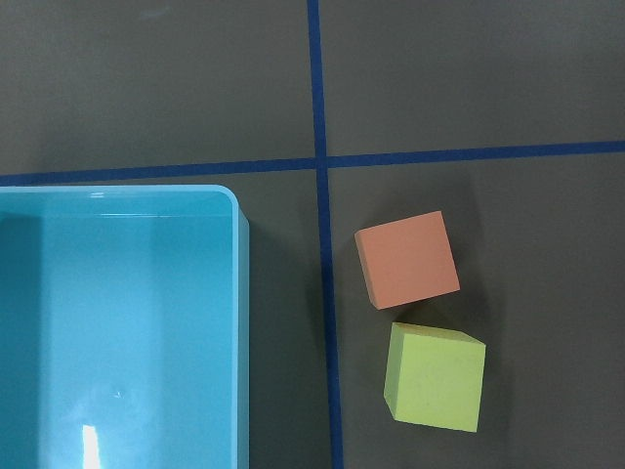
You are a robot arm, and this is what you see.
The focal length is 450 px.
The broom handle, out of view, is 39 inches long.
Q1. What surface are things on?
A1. A dark grey surface with blue lines

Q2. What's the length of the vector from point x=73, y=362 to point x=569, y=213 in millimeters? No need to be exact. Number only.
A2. 450

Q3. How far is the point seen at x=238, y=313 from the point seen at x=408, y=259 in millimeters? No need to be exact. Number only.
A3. 129

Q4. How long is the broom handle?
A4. 39 inches

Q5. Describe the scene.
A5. A blue plastic bin with nothing visible inside sits at the left on a dark grey surface marked with crossing blue lines. To the right are two cubes, an orange one and a yellow-green one just below it in the view.

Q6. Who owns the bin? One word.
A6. Unknown

